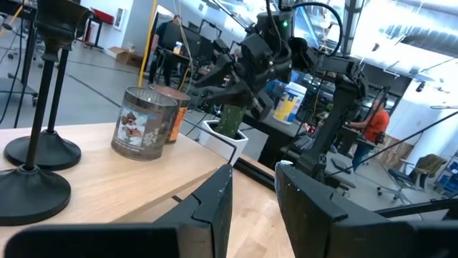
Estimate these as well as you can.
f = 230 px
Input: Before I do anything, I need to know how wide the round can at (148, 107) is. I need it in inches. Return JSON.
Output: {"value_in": 2.7}
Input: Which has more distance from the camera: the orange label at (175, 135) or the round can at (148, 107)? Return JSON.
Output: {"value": "orange label"}
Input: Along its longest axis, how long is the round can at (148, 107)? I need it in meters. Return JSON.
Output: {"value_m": 0.108}
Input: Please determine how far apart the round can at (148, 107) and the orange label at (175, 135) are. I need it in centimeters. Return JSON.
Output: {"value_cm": 12.6}
